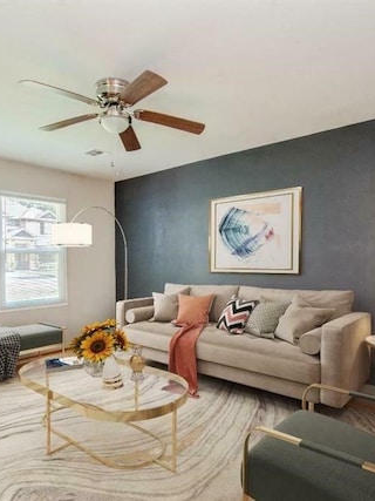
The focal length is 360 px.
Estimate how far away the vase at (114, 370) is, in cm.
247.1
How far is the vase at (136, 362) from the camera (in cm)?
253.9
